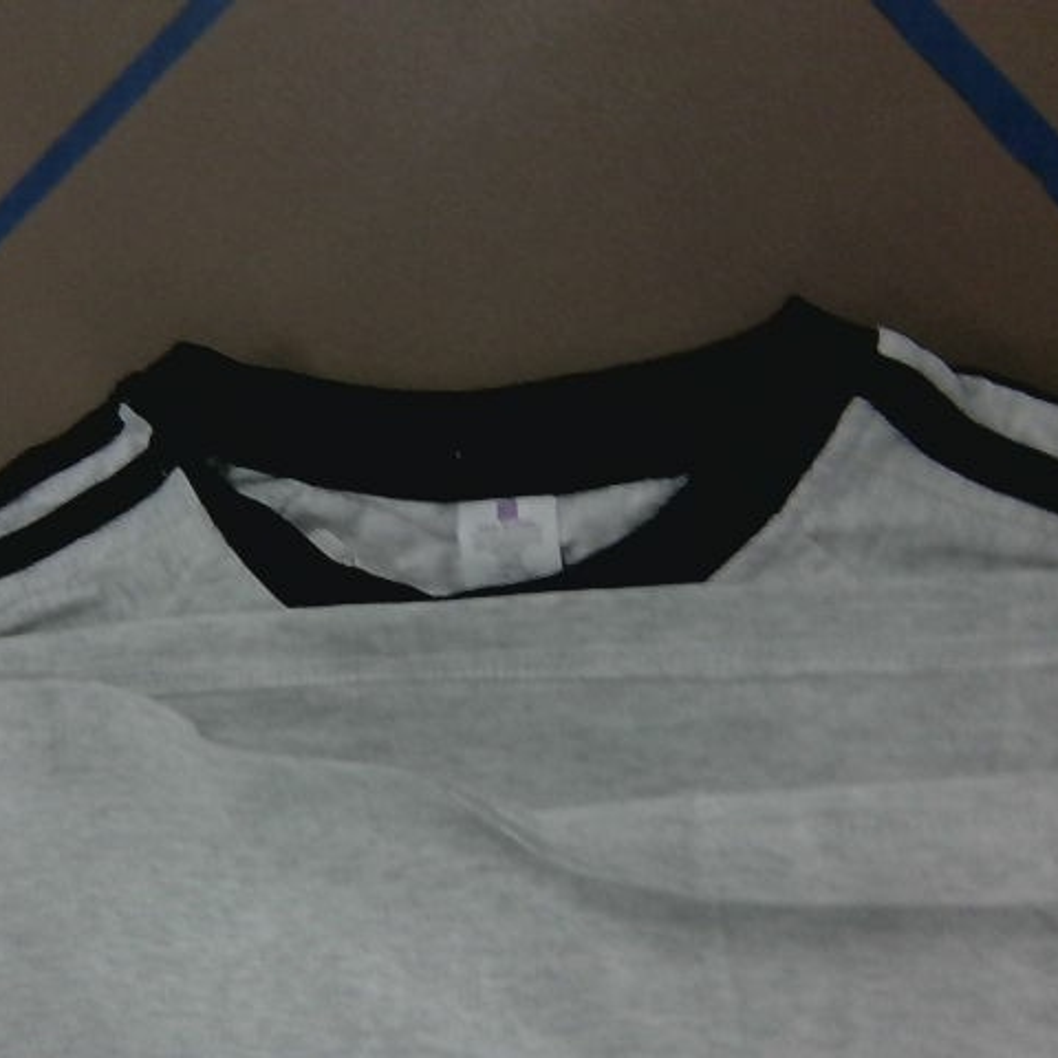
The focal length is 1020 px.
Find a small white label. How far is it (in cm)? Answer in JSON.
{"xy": [508, 538], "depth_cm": 26.5}
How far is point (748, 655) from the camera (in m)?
0.25
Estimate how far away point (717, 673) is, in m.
0.25
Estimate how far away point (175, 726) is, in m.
0.29
